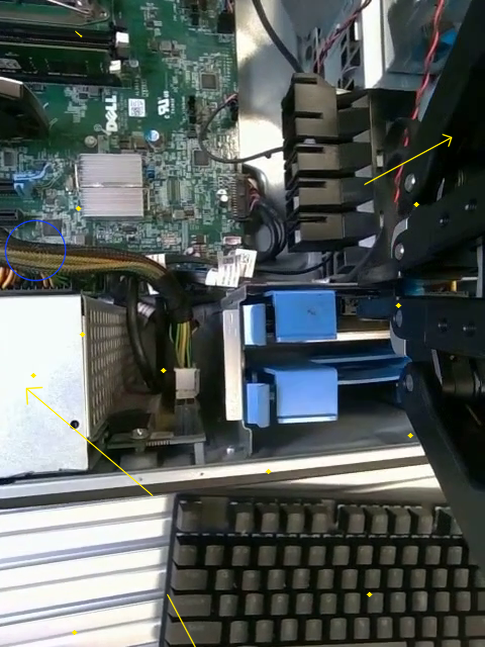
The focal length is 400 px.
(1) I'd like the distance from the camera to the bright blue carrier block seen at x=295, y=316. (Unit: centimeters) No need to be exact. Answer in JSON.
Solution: {"answer_cm": 17}
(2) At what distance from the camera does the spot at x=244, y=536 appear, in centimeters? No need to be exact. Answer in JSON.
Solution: {"answer_cm": 29}
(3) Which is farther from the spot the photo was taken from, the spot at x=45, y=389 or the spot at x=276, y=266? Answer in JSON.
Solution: {"answer": "spot at x=276, y=266"}
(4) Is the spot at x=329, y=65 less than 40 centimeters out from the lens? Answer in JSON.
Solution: {"answer": true}
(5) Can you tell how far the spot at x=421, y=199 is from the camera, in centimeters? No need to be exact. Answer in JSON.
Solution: {"answer_cm": 10}
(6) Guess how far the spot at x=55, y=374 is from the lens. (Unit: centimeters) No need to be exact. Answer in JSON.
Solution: {"answer_cm": 14}
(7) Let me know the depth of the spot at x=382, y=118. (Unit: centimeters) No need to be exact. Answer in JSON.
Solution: {"answer_cm": 23}
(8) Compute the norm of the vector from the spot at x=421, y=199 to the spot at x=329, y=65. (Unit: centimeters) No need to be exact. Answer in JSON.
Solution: {"answer_cm": 23}
